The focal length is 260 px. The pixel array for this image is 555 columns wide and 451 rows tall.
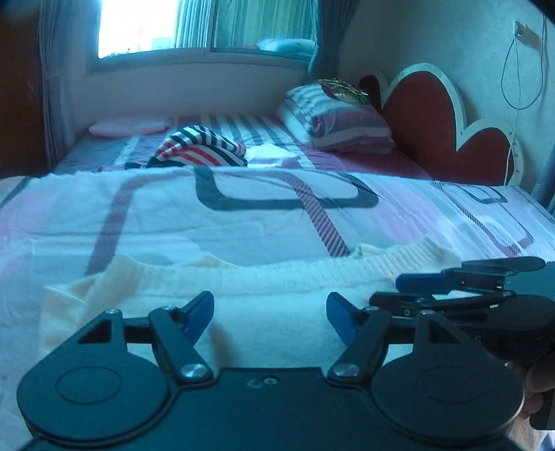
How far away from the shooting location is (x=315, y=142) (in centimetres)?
125.5

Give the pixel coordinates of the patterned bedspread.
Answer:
(242, 215)

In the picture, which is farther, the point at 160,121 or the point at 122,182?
the point at 160,121

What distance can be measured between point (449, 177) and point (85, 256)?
4.776 ft

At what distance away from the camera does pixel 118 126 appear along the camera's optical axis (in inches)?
48.77

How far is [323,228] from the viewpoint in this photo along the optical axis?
288 mm

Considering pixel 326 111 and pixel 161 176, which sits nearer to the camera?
pixel 161 176

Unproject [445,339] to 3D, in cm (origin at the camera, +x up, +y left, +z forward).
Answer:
(-3.8, -6.3, 7.4)

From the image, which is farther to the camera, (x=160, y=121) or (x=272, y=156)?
(x=160, y=121)

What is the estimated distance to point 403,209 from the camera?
0.351 m

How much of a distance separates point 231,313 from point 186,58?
1.789 metres

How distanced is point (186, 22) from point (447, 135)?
6.034 ft

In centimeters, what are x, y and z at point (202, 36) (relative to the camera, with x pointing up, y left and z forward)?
(139.2, 48.9, 136.6)

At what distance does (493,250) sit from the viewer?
0.307 meters

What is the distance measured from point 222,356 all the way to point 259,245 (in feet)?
0.401

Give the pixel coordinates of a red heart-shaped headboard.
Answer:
(433, 121)

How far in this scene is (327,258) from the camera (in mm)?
249

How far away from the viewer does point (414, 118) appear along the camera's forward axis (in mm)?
1251

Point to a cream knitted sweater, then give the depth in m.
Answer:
(278, 277), 0.217 m

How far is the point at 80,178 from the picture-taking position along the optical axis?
0.304 meters
